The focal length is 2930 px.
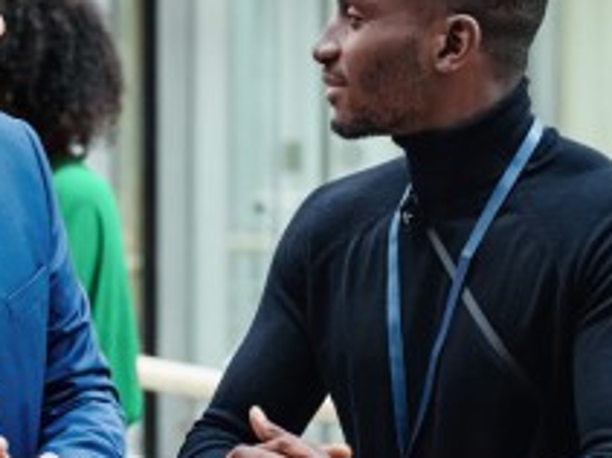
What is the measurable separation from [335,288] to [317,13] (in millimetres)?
6741

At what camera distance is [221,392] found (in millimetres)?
3178

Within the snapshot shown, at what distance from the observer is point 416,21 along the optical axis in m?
3.03

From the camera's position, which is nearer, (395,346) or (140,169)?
(395,346)

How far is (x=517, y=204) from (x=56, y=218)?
0.52m

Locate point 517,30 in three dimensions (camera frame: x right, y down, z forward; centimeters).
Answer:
(22, -21, 307)

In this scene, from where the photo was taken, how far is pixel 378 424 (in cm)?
305

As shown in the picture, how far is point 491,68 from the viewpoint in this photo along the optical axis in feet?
9.95

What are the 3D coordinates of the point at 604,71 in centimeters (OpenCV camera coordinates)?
(99, -52, 977)

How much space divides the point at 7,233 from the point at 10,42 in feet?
5.90

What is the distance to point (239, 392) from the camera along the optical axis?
3162mm

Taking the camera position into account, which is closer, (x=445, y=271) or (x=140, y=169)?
(x=445, y=271)

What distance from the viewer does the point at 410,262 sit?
9.91 ft

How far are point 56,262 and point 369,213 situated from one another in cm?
34

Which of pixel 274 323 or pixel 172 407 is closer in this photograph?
pixel 274 323

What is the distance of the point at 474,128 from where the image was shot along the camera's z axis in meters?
3.01

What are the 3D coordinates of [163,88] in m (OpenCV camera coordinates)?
(-0.49, -0.49, 10.19)

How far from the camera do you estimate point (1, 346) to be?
9.91ft

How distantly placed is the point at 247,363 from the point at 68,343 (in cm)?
20

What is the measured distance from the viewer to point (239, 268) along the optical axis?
1001 centimetres

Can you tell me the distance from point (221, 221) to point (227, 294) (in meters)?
0.27
